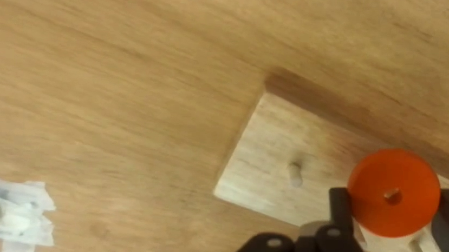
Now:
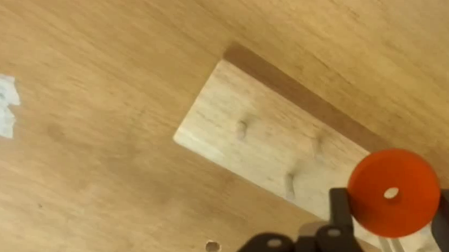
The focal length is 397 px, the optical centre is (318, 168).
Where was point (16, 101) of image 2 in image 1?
[51, 207]
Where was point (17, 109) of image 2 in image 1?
[53, 214]
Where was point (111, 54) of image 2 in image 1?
[148, 136]
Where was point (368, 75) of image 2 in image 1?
[446, 102]
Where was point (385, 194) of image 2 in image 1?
moved
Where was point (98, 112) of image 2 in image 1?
[143, 200]
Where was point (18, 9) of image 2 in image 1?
[34, 106]
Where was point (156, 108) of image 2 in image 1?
[206, 184]
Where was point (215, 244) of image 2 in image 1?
out of view
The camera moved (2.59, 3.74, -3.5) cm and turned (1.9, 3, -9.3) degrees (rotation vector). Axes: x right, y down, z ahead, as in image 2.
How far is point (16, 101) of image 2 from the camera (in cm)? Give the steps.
Match in image 1: (51, 207)
Lens distortion: small
Corrected for the turn = (51, 207) rotated by (-1.9, -3, 9.3) degrees = (15, 175)
Disparity in y = 175 - 101 = 74 px
Pixels from centre = 175 - 168 = 7 px
Depth = (focal length * move down - pixels from centre * move ahead) / disparity = (397 * 3.74 - 7 * (-3.5)) / 74 = (1484.78 - (-24.5)) / 74 = 1509.28 / 74 = 20.4 cm
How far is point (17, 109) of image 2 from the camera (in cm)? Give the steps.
Match in image 1: (53, 214)
Lens distortion: small
Corrected for the turn = (53, 214) rotated by (-1.9, -3, 9.3) degrees = (16, 182)
Disparity in y = 182 - 109 = 73 px
Pixels from centre = 182 - 168 = 14 px
Depth = (focal length * move down - pixels from centre * move ahead) / disparity = (397 * 3.74 - 14 * (-3.5)) / 73 = (1484.78 - (-49)) / 73 = 1533.78 / 73 = 21.0 cm
